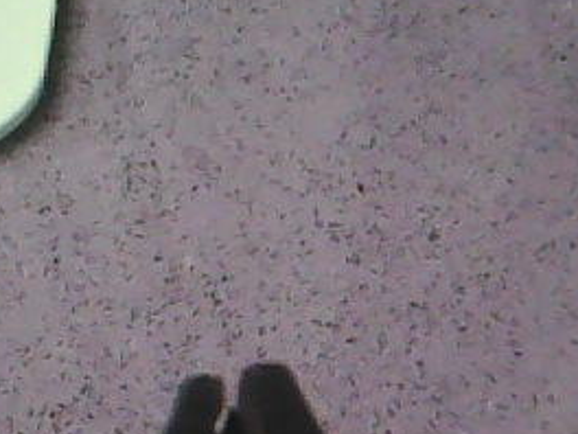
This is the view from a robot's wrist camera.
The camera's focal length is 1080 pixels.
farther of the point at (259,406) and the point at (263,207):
The point at (263,207)
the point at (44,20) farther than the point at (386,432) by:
6.1cm
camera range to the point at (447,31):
37.2cm
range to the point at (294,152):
34.2cm
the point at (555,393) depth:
30.3cm
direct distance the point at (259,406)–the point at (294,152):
24.0cm
